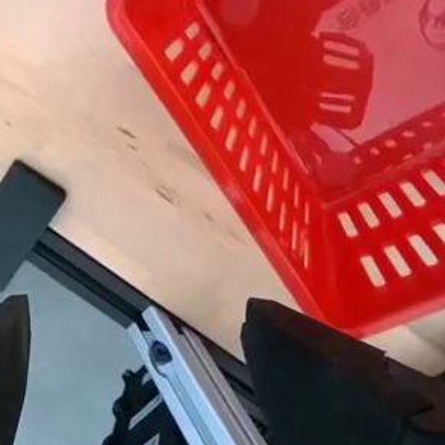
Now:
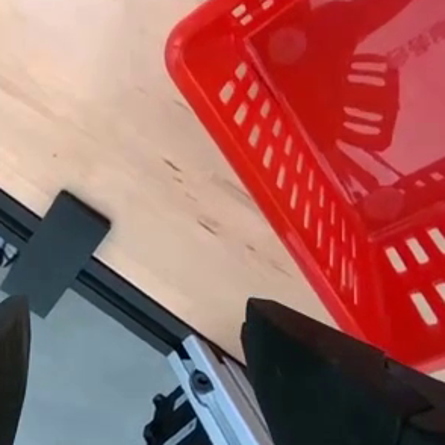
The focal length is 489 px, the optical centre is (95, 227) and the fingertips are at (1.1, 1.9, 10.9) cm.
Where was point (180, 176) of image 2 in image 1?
[135, 143]
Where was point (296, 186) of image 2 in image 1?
[247, 150]
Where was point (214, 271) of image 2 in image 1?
[171, 241]
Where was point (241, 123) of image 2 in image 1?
[189, 83]
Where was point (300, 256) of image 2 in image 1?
[251, 222]
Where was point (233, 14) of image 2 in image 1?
out of view
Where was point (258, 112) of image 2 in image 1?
[208, 74]
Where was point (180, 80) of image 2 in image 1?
[123, 35]
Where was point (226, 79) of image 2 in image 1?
[174, 37]
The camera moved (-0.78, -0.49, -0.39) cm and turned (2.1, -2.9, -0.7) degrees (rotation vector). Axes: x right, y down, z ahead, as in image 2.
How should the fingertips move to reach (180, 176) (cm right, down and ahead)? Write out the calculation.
Same point in image 1: (135, 143)
Lens distortion: small
Corrected for the turn = (135, 143) rotated by (-2.1, 2.9, 0.7) degrees = (161, 162)
Parallax in x = 161 - 180 = -19 px
Pixels from centre = 161 - 95 = 66 px
Depth = (focal length * move right - pixels from centre * move ahead) / parallax = (489 * (-0.78) - 66 * (-0.39)) / (-19) = (-381.42 - (-25.74)) / (-19) = -355.68 / (-19) = 18.7 cm
Right of the camera = (x - centre x) * depth / focal length = (180 - 95) * 18.7 / 489 = 3.3 cm
Down from the camera = (y - centre y) * depth / focal length = (176 - 227) * 18.7 / 489 = -2.0 cm
From the fingertips = (right, down, depth) - fingertips = (3.3, -2.0, 18.7) - (1.1, 1.9, 10.9) = (2.2, -3.9, 7.8) cm
Would closing now pinch that exact spot? no
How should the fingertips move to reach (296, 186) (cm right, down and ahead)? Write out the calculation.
Same point in image 1: (247, 150)
Lens distortion: small
Corrected for the turn = (247, 150) rotated by (-2.1, 2.9, 0.7) degrees = (275, 169)
Parallax in x = 275 - 296 = -21 px
Pixels from centre = 275 - 95 = 180 px
Depth = (focal length * move right - pixels from centre * move ahead) / parallax = (489 * (-0.78) - 180 * (-0.39)) / (-21) = (-381.42 - (-70.2)) / (-21) = -311.22 / (-21) = 14.8 cm
Right of the camera = (x - centre x) * depth / focal length = (296 - 95) * 14.8 / 489 = 6.1 cm
Down from the camera = (y - centre y) * depth / focal length = (186 - 227) * 14.8 / 489 = -1.2 cm
From the fingertips = (right, down, depth) - fingertips = (6.1, -1.2, 14.8) - (1.1, 1.9, 10.9) = (5.0, -3.1, 3.9) cm
Would closing now pinch that exact spot? no
